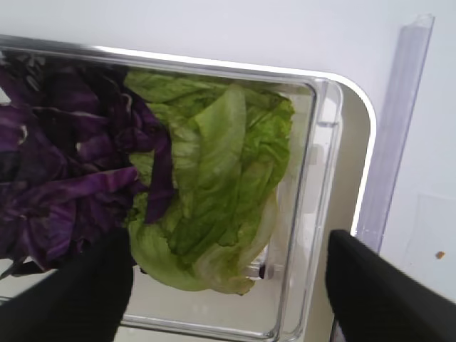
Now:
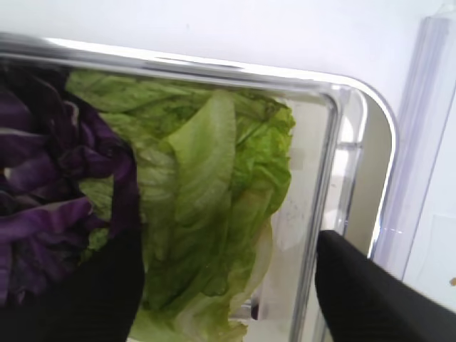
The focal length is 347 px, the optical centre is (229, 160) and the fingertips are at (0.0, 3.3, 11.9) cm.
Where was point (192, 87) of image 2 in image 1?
[214, 83]
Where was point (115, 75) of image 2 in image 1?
[159, 73]
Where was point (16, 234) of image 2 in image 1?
[81, 192]
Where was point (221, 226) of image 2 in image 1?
[233, 190]
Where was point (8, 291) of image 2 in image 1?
[71, 240]
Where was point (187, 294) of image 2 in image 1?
[205, 242]
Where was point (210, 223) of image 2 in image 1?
[224, 186]
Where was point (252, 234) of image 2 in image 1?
[259, 200]
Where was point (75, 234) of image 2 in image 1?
[124, 196]
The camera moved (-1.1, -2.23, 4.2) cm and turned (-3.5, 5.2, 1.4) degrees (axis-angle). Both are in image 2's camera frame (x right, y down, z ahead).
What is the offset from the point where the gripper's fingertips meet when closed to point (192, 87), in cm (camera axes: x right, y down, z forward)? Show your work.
Match in image 1: (214, 83)
Lens distortion: small
Without the rotation = (214, 83) rotated by (3.5, -5.2, -1.4) degrees = (180, 60)
Disparity in y = 60 − 87 = -27 px
Pixels from centre = 60 − 160 = -100 px
Depth = (focal length × move down − pixels from centre × move ahead) / disparity = (347 × (-2.23) − (-100) × 4.2) / (-27) = (-773.81 − (-420)) / (-27) = -353.81 / (-27) = 13.1 cm
Right of the camera = (x − centre x) × depth / focal length = (192 − 229) × 13.1 / 347 = -1.4 cm
Down from the camera = (y − centre y) × depth / focal length = (87 − 160) × 13.1 / 347 = -2.8 cm
From the fingertips = (right, down, depth) − fingertips = (-1.4, -2.8, 13.1) − (0.0, 3.3, 11.9) = (-1.4, -6.1, 1.2) cm
If I closed now, would that point be between the fingertips? no
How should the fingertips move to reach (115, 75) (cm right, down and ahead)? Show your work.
Match in image 1: (159, 73)
Lens distortion: small
Without the rotation = (159, 73) rotated by (3.5, -5.2, -1.4) degrees = (121, 50)
Disparity in y = 50 − 75 = -25 px
Pixels from centre = 50 − 160 = -110 px
Depth = (focal length × move down − pixels from centre × move ahead) / disparity = (347 × (-2.23) − (-110) × 4.2) / (-25) = (-773.81 − (-462)) / (-25) = -311.81 / (-25) = 12.5 cm
Right of the camera = (x − centre x) × depth / focal length = (115 − 229) × 12.5 / 347 = -4.1 cm
Down from the camera = (y − centre y) × depth / focal length = (75 − 160) × 12.5 / 347 = -3.1 cm
From the fingertips = (right, down, depth) − fingertips = (-4.1, -3.1, 12.5) − (0.0, 3.3, 11.9) = (-4.1, -6.4, 0.6) cm
If I closed now, would that point be between the fingertips? no
